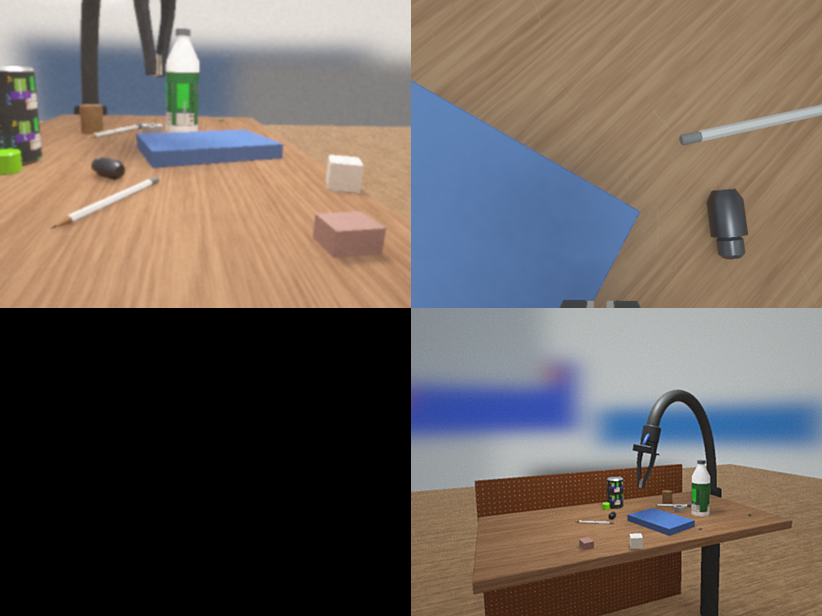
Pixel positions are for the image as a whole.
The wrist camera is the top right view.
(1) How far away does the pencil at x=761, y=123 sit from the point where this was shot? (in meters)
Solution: 0.266 m
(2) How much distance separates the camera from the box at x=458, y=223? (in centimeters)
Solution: 20.3 cm
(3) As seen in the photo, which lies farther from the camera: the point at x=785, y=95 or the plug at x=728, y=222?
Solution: the point at x=785, y=95
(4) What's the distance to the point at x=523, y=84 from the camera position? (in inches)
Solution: 9.6 in
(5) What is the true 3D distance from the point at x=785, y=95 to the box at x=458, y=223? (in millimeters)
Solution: 239 mm
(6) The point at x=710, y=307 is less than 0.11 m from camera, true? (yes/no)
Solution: no
